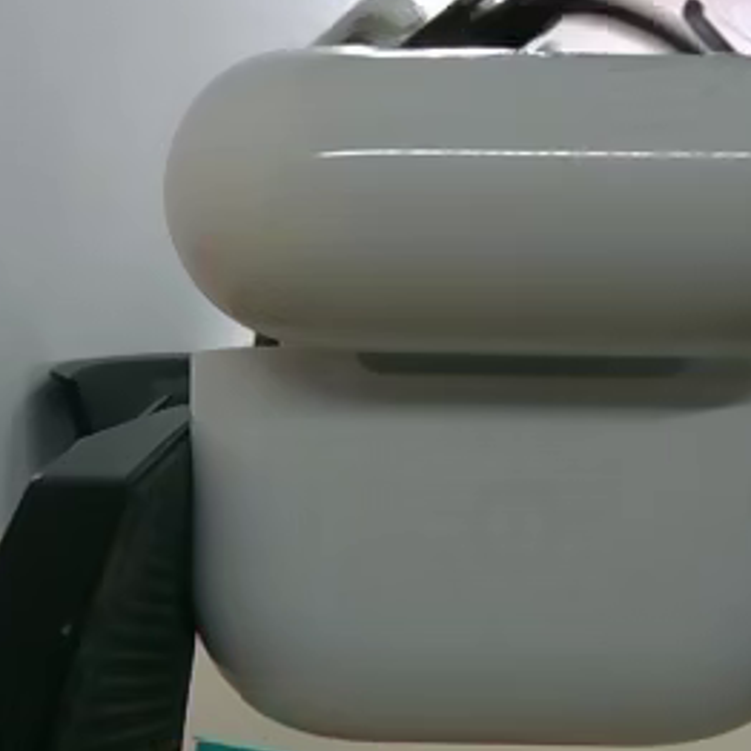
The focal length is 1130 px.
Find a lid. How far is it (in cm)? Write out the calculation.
Pixel: (525, 202)
Edge pixels: (527, 350), (532, 55)
Apparent size = sqrt((532 - 527)^2 + (350 - 55)^2) = 295 px
Physical size: about 2.1 cm
Distance from the camera = focal length * physical size / apparent size = 1130 * 2.1 / 295 = 8.0 cm
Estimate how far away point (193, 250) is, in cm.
8.1
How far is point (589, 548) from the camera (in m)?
0.085
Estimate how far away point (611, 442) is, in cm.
8.5
